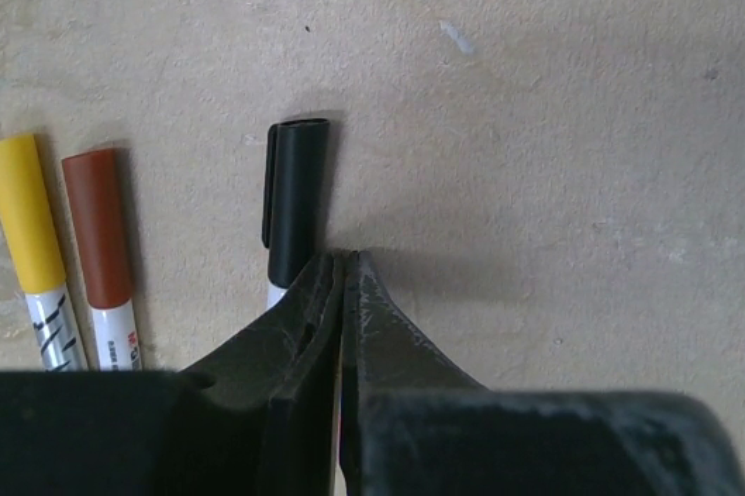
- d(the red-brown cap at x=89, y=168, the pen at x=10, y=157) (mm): 21
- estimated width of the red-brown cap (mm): 12
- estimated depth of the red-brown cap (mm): 143
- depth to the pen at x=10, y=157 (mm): 146
